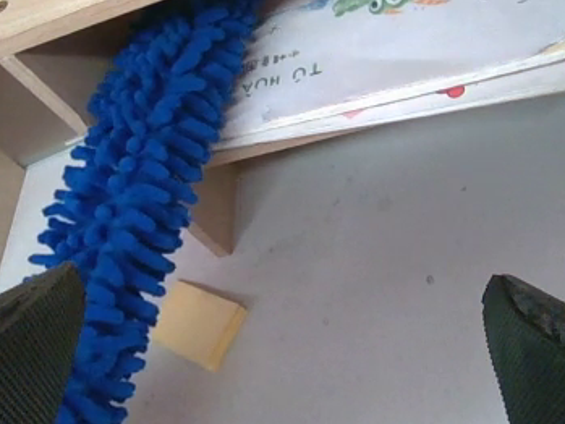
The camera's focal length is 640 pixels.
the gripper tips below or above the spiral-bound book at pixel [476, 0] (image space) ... Below.
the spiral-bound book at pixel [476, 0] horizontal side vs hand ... Right.
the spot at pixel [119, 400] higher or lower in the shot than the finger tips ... Lower.
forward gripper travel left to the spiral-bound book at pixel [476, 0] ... 227 mm.
